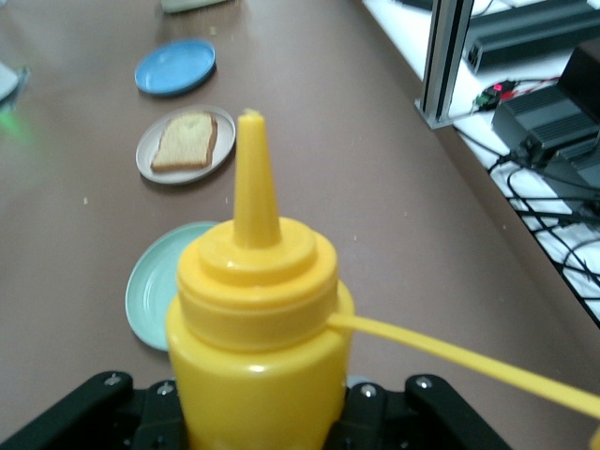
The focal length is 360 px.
The point at (249, 390) vs the point at (414, 358), which is nearer the lens? Reply in plain English.
In this photo, of the point at (249, 390) and the point at (414, 358), the one closer to the camera is the point at (249, 390).
Compared with the beige plate at pixel (188, 177), is the yellow squeeze bottle at pixel (258, 356) farther from the camera? Yes or no?
No
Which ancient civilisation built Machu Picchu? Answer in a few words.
The Inca civilisation
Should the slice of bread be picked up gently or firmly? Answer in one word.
Gently
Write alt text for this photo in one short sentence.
A robot gripper holds a yellow squeeze bottle over a brown table with plates and a slice of bread.
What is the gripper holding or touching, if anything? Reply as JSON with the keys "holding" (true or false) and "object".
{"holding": true, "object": "yellow squeeze bottle"}
Estimate how far the beige plate at pixel (188, 177) lies from the yellow squeeze bottle at pixel (258, 356) in the physical scene. I need it in mm. Reply in plain English.
A string stretched from the yellow squeeze bottle at pixel (258, 356) to the beige plate at pixel (188, 177) would measure 612 millimetres.
Depth estimate for the point at (79, 139), please. I need it in mm. Reply in plain English.
From the lens, the point at (79, 139) is about 796 millimetres away.
